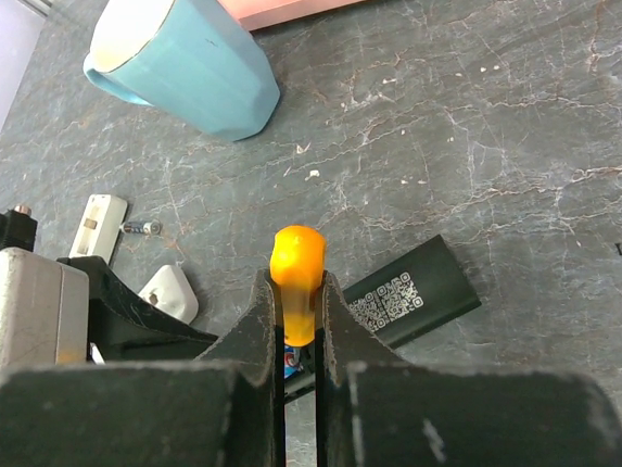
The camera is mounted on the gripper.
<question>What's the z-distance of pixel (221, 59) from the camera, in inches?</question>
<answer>Its depth is about 10.1 in.</answer>
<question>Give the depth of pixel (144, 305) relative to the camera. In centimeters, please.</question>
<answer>It's roughly 20.9 cm from the lens.</answer>
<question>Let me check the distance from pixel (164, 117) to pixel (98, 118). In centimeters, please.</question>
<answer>Roughly 12.8 cm in a straight line.</answer>
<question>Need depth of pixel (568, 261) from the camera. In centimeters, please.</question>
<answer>18.8 cm from the camera.</answer>
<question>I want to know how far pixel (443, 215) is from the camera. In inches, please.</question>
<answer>Estimated at 8.9 in.</answer>
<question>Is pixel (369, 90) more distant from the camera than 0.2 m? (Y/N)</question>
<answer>Y</answer>
